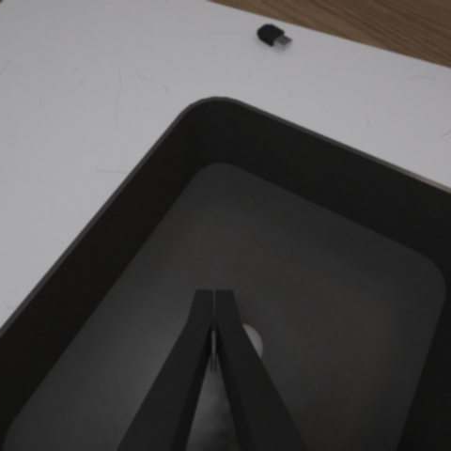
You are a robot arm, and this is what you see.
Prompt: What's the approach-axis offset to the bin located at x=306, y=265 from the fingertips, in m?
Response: 0.051 m

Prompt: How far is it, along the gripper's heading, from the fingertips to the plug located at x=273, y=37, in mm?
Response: 189 mm

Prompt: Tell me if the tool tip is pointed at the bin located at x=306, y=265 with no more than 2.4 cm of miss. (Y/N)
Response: N

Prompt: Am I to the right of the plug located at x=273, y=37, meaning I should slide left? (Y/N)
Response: N

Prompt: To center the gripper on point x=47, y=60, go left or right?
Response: left

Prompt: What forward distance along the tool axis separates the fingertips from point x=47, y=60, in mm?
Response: 194 mm

